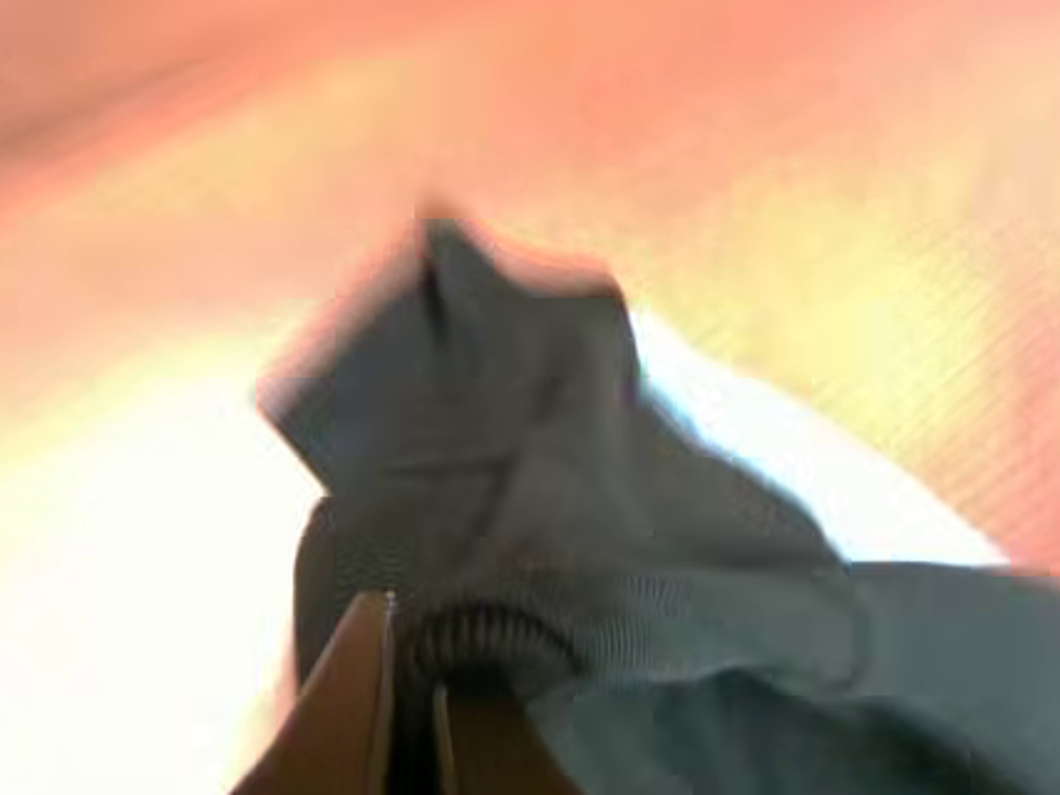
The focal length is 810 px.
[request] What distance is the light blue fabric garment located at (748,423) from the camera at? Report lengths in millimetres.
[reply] 400 mm
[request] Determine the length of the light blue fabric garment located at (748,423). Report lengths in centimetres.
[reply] 17.9 cm
